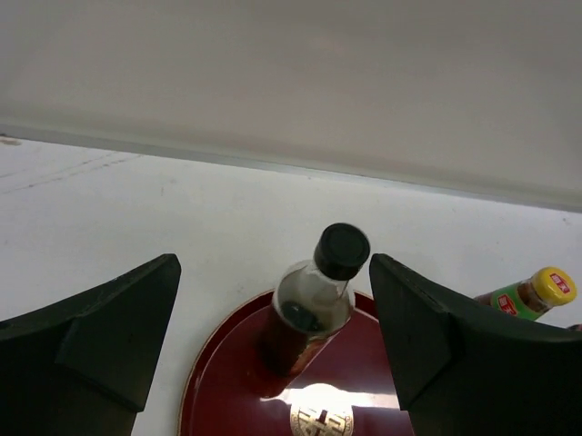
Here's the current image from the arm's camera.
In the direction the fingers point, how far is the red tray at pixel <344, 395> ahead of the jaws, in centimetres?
2.1cm.

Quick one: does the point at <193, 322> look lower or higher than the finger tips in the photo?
Lower.

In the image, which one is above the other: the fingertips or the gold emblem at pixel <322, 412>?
The fingertips.

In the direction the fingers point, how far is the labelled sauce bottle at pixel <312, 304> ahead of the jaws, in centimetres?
3.7cm.

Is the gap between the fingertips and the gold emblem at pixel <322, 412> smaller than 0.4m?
Yes.

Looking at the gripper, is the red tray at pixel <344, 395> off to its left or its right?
Right.

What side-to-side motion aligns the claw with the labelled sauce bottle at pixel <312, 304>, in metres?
0.025m right.

